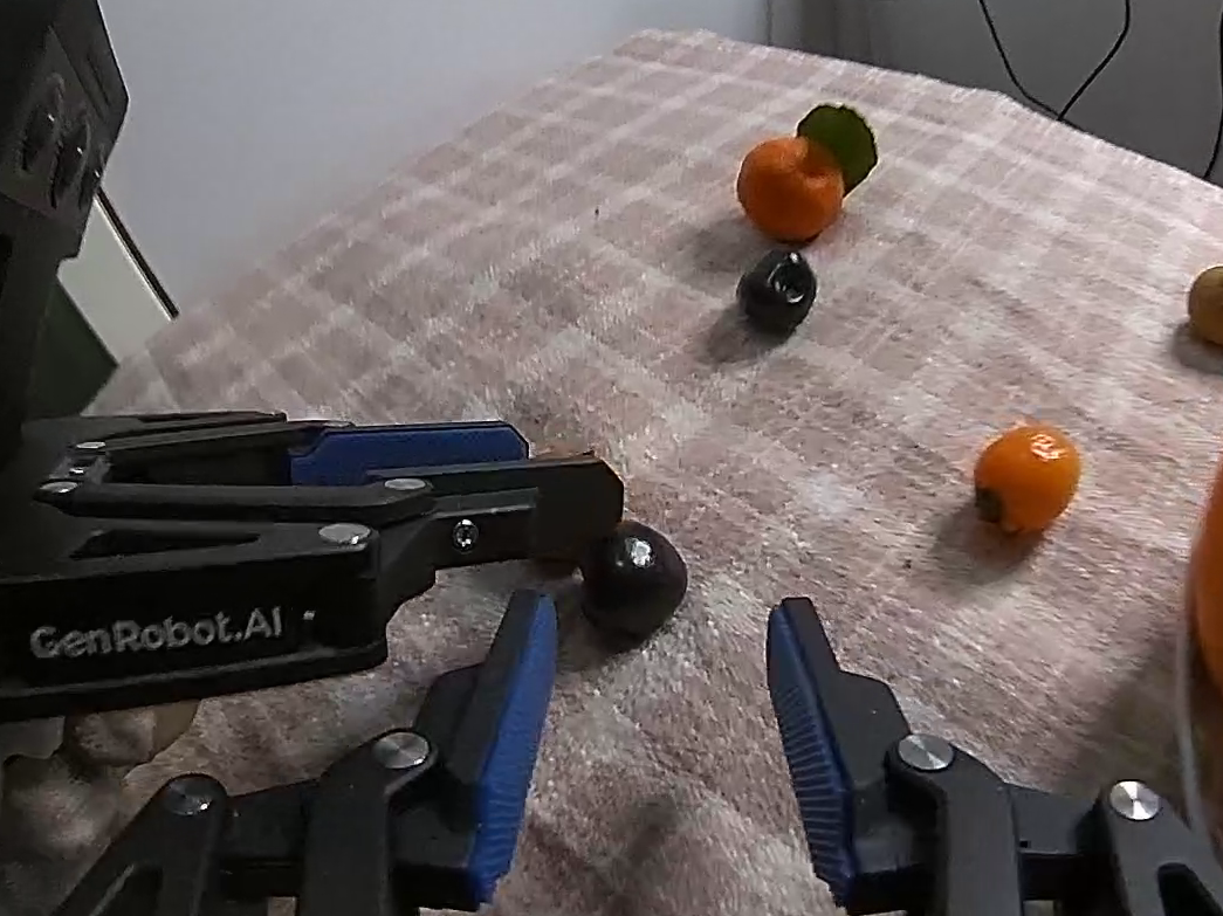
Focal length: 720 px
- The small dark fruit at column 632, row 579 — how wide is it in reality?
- 2.4 cm or so.
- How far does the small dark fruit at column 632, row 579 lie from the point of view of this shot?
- Close to 15.0 cm.
